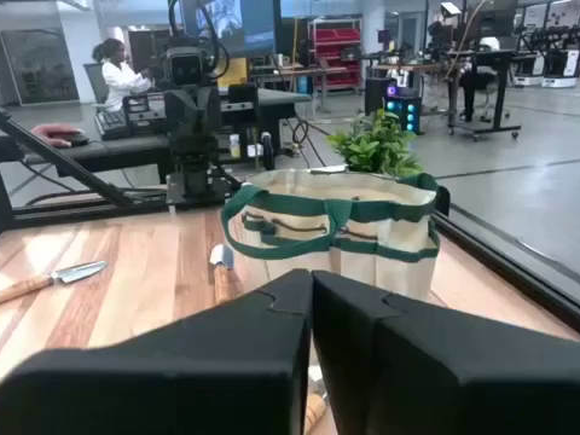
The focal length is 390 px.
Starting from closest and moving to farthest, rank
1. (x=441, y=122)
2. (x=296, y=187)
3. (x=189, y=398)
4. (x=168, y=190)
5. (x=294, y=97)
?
(x=189, y=398), (x=296, y=187), (x=168, y=190), (x=294, y=97), (x=441, y=122)

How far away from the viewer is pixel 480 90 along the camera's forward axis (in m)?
4.667

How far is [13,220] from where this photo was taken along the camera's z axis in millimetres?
700

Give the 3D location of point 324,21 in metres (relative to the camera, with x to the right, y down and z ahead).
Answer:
(0.435, -2.499, 5.035)

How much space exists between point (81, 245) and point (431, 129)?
509.1 cm

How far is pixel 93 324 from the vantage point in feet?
1.437

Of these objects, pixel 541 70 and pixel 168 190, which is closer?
pixel 168 190

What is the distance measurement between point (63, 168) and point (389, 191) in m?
0.585

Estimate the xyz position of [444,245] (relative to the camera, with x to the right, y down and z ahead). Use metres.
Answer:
(0.224, 0.041, 0.582)

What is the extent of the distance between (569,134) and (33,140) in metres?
5.368

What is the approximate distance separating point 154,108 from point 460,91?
4787 millimetres

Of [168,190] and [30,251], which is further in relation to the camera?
[168,190]

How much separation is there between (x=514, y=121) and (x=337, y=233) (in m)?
5.687

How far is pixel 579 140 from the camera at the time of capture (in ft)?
14.227

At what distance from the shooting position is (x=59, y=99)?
4.410 m

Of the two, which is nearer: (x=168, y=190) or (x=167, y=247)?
(x=167, y=247)

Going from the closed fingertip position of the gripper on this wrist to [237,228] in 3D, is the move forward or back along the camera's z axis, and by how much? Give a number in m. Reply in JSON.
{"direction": "forward", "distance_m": 0.257}

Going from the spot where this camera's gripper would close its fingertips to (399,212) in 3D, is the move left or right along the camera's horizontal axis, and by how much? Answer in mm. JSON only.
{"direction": "right", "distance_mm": 88}

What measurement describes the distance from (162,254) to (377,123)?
422mm

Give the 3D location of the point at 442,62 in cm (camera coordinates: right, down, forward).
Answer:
(171.9, -175.0, 450.7)

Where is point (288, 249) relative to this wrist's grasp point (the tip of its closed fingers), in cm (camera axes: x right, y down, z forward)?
(-0.8, 0.7, 21.1)

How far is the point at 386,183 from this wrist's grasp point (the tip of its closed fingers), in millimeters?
297

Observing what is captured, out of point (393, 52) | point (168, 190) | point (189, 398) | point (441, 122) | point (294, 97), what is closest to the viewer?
point (189, 398)

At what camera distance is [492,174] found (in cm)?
354.3

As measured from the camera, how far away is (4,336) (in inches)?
16.57

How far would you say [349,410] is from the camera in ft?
0.233

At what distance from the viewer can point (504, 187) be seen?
10.562 feet
